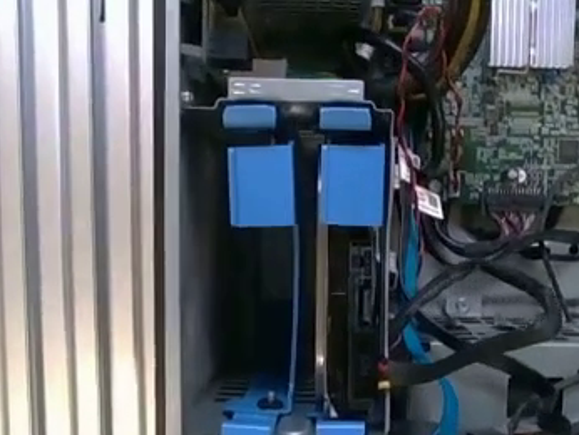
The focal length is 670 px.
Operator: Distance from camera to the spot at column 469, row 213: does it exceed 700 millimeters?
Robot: No.
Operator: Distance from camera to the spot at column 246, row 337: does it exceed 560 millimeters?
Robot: No.
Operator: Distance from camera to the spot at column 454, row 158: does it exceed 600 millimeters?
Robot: No.
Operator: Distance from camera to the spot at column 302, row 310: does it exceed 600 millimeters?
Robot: No.
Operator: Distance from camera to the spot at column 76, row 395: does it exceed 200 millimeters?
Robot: Yes.
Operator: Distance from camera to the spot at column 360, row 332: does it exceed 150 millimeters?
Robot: Yes.
